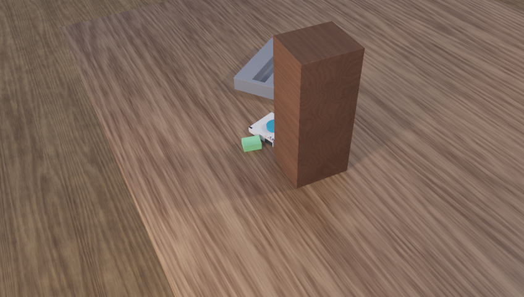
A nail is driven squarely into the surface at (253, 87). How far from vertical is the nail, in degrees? 90
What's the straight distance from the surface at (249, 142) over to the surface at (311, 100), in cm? 20.7
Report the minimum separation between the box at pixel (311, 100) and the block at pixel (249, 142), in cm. 3.0
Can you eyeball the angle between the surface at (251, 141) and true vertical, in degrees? 89
